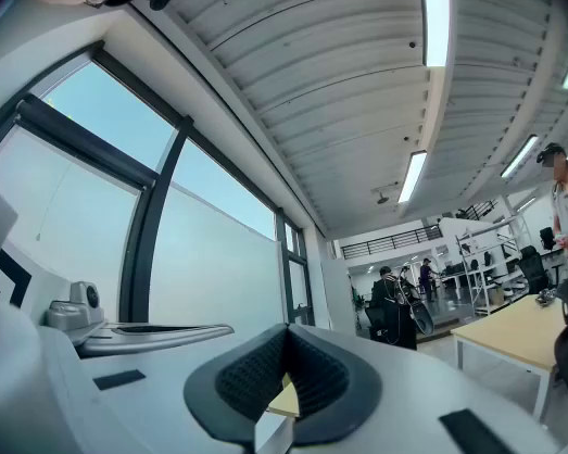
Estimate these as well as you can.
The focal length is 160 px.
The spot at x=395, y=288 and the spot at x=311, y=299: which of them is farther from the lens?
spot at x=311, y=299

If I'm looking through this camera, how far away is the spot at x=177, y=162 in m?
1.04

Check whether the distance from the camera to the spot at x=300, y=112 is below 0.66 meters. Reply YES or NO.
NO

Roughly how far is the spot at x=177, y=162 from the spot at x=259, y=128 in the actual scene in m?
0.79

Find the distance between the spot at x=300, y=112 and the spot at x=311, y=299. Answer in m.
2.66

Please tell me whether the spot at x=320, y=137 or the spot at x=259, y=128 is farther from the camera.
spot at x=320, y=137

